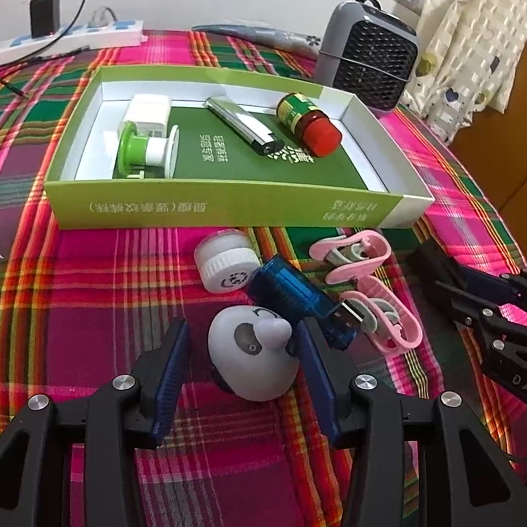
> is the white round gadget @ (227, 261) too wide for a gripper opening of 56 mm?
no
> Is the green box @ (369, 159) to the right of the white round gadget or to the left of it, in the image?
right
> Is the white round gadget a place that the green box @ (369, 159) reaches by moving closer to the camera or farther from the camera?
closer
